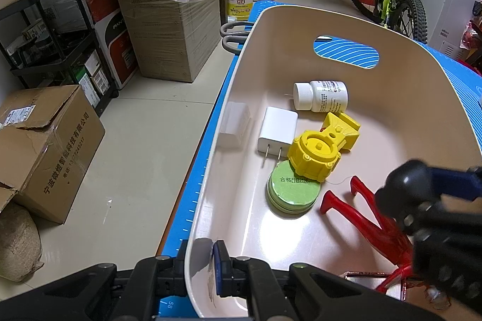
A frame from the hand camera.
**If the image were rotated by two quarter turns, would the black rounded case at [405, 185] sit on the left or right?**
Left

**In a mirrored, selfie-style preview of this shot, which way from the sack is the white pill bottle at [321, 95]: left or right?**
Left

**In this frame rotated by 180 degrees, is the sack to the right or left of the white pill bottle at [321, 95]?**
Right

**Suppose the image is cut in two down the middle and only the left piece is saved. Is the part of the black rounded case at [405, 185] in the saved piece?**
No

